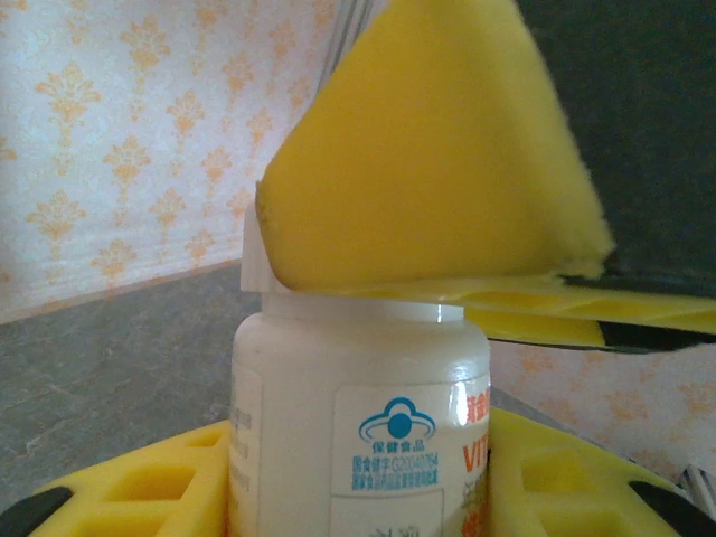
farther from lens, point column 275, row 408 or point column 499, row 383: point column 499, row 383
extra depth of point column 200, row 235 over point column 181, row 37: 16.9 cm
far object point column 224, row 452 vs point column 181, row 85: point column 181, row 85
